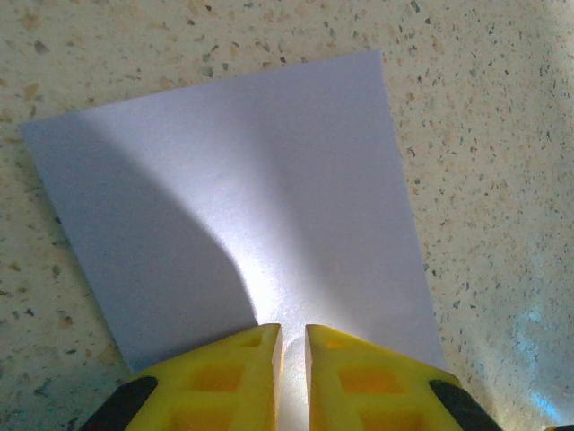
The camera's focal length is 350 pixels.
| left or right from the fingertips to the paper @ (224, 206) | left |
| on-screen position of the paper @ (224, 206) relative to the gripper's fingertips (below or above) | above |
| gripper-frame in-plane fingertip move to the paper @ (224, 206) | 16 millimetres to the left; 38 millimetres up |
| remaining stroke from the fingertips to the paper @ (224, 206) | 6 millimetres |
